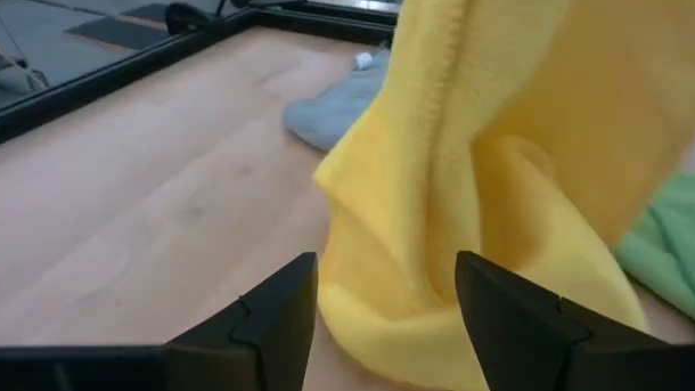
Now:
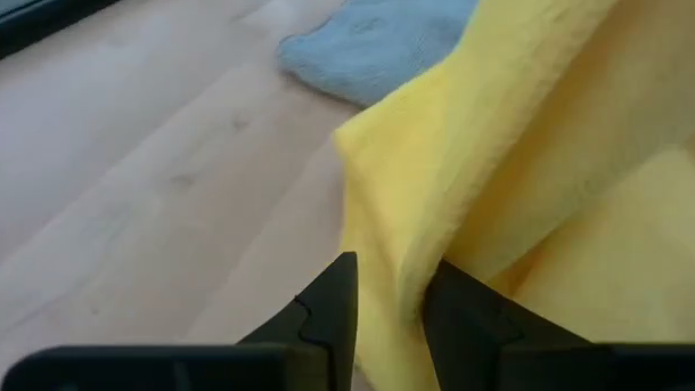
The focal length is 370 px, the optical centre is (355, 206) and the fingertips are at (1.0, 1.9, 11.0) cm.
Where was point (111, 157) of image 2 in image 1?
[139, 193]
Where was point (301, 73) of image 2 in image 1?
[297, 131]
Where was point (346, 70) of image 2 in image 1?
[337, 129]
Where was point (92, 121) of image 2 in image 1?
[129, 165]
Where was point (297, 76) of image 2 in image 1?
[296, 134]
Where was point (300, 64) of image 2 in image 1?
[295, 124]
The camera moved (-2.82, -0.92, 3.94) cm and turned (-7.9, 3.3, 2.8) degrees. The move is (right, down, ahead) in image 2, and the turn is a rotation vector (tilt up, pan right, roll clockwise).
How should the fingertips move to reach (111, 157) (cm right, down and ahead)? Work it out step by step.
Same point in image 1: (139, 193)
Lens distortion: small
With the camera's turn undone = (139, 193) rotated by (7.9, -3.3, -2.8) degrees = (105, 152)
Parallax in x = 105 - 111 = -6 px, too small to triangulate
Estimated depth ≈ 20.2 cm
Right of the camera ≈ -13.5 cm
Down from the camera ≈ -2.7 cm
From the fingertips = (right, down, depth) - fingertips = (-13.5, -2.7, 20.2) - (1.0, 1.9, 11.0) = (-14.5, -4.6, 9.2) cm
Between the fingers? no
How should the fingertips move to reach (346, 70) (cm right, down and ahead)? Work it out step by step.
Same point in image 1: (337, 129)
Lens distortion: small
With the camera's turn undone = (337, 129) rotated by (7.9, -3.3, -2.8) degrees = (309, 75)
Parallax in x = 309 - 346 = -37 px
Pixels from centre = 309 - 355 = -46 px
Depth = (focal length · move right - pixels from centre · move ahead) / parallax = (370 · (-2.82) - (-46) · 3.94) / (-37) = (-1043.4 - (-181.24)) / (-37) = -862.16 / (-37) = 23.3 cm
Right of the camera = (x - centre x) · depth / focal length = (346 - 355) · 23.3 / 370 = -0.6 cm
Down from the camera = (y - centre y) · depth / focal length = (70 - 206) · 23.3 / 370 = -8.6 cm
From the fingertips = (right, down, depth) - fingertips = (-0.6, -8.6, 23.3) - (1.0, 1.9, 11.0) = (-1.6, -10.5, 12.3) cm
Between the fingers? no
